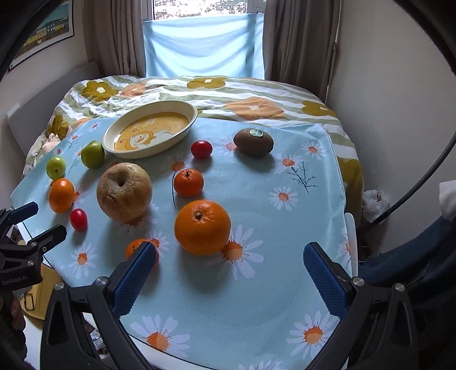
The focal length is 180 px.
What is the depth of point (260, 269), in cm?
17.1
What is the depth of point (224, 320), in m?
0.138
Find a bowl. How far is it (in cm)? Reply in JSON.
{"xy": [152, 127], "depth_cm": 32.9}
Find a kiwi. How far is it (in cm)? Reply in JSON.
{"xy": [254, 143], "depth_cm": 25.6}
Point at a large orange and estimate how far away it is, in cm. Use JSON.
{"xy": [203, 224], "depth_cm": 15.8}
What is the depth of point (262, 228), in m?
0.202
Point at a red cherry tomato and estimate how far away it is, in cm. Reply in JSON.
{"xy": [201, 148], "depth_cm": 25.8}
